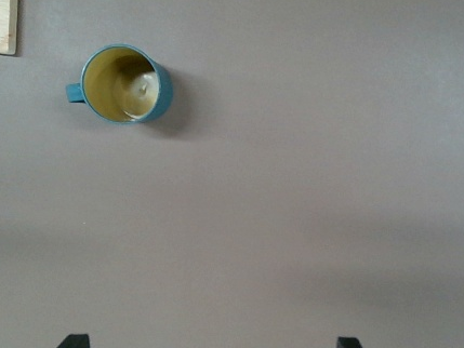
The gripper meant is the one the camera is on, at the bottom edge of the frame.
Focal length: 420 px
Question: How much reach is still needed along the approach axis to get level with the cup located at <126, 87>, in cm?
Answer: Something like 37.5 cm.

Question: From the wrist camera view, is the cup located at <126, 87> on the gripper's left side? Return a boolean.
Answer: true

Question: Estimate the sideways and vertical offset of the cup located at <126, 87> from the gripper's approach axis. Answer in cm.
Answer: The gripper should go 13.3 cm to the left and 15.0 cm up.

